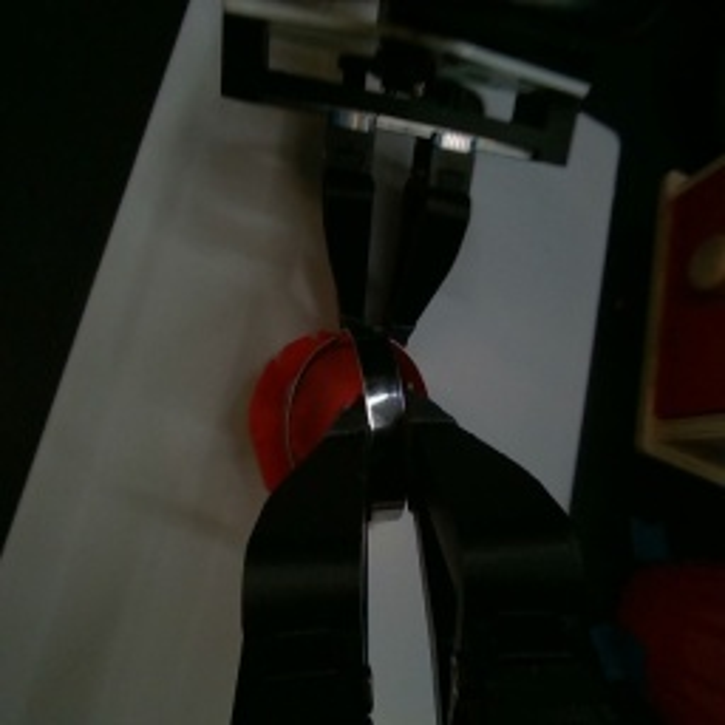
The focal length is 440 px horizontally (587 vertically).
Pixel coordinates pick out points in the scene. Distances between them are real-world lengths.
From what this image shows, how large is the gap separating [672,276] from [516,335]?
95mm

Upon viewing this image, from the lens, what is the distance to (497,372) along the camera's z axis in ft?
0.887

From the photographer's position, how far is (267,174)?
0.857 feet

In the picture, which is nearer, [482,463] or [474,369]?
[482,463]

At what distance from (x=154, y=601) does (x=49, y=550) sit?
0.052 m

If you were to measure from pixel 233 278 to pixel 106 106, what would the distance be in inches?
4.18

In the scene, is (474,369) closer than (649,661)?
No

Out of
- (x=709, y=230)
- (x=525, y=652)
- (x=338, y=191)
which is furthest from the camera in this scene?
(x=709, y=230)

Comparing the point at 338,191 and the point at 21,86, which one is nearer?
the point at 338,191

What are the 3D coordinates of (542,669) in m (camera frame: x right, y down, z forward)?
(0.027, 0.034, 0.065)

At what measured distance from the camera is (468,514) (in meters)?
0.077

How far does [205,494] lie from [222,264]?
94 millimetres

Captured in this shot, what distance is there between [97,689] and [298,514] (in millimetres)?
190

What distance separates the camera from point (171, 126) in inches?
10.02

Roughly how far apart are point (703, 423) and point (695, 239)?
0.086 metres

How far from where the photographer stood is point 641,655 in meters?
0.218

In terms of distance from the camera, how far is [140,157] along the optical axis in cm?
24.9

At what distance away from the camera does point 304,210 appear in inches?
10.34

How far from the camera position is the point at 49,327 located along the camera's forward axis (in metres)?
0.227

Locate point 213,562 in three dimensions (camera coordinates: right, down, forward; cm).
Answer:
(-7.3, 7.5, 22.1)

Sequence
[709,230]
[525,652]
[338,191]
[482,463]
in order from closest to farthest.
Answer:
[525,652], [482,463], [338,191], [709,230]

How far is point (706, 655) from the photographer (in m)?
0.181

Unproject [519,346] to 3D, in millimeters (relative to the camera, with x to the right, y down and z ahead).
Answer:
(100, -8, 277)
